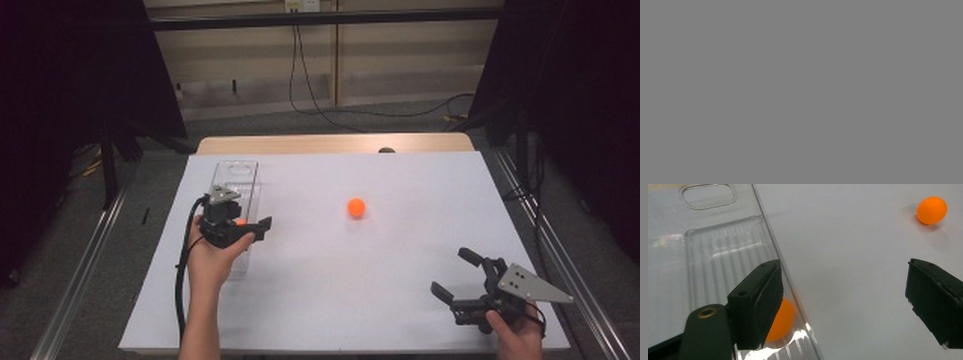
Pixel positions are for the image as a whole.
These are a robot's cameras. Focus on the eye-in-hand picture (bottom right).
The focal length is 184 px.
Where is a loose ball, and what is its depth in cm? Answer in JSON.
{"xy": [932, 210], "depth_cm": 25.5}
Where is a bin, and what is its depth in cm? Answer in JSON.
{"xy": [724, 251], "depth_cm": 22.4}
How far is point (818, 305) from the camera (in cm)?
19.7
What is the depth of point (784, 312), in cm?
15.6
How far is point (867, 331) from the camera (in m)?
0.186
